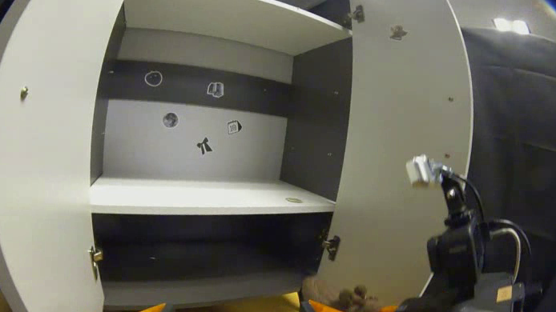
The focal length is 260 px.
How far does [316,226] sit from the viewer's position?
0.572 m

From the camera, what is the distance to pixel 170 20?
20.08 inches

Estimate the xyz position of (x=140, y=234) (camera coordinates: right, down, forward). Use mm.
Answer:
(-354, 225, 565)

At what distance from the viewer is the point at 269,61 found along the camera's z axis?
716 mm

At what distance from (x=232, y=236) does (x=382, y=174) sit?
462mm

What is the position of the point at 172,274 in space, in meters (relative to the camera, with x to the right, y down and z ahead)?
(-0.214, 0.277, 0.445)

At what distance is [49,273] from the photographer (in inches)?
4.86

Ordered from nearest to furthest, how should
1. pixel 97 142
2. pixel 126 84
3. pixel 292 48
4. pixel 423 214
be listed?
pixel 423 214 → pixel 97 142 → pixel 126 84 → pixel 292 48

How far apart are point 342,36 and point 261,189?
0.479m

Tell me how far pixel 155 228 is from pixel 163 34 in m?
0.593

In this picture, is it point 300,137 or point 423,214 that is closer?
point 423,214

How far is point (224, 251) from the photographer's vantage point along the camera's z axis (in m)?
0.598

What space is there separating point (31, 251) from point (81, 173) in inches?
6.94

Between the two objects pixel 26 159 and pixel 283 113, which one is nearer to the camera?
pixel 26 159

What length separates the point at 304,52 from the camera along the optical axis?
0.710 m

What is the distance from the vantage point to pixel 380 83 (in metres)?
0.463

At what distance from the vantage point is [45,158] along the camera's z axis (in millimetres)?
140

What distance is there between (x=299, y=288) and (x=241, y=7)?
0.701 m

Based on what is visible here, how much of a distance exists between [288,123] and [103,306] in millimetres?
692

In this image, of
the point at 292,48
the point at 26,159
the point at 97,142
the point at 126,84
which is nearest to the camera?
the point at 26,159

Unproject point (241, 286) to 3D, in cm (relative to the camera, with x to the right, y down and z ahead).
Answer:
(-6.6, 29.9, 45.1)

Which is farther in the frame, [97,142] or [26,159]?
[97,142]

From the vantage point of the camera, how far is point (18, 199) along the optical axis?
93 millimetres
